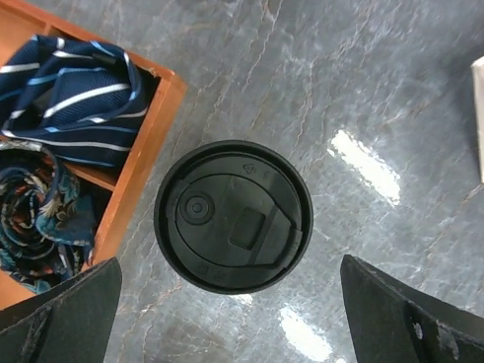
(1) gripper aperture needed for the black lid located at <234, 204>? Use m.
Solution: Roughly 0.088 meters.
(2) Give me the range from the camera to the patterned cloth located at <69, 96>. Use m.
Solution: Its depth is about 0.233 meters.
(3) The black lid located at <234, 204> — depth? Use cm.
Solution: It's roughly 20.4 centimeters from the lens.
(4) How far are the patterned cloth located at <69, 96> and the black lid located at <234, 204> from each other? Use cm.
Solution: Best guess: 12.4 centimeters.
